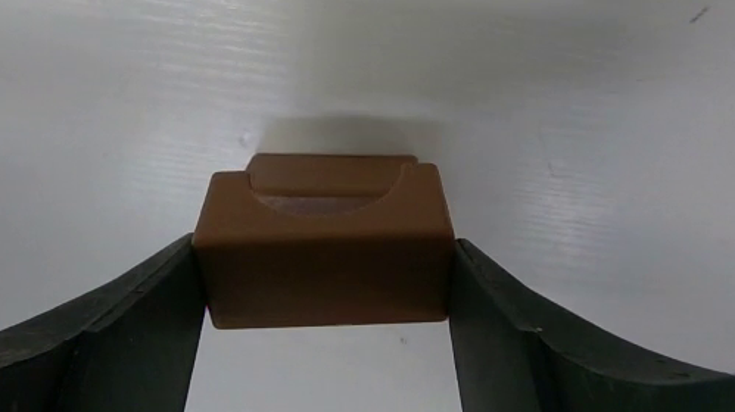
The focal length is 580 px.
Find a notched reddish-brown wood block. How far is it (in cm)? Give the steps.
Location: (308, 239)
Edges: (193, 241), (452, 241)
Size in pixels = 452 - 193 = 259 px
Physical size ≈ 6.0 cm
Depth = focal length × physical size / size in pixels = 580 × 6.0 / 259 = 13.4 cm
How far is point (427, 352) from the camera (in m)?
0.246
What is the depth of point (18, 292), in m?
0.248
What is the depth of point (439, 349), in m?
0.245
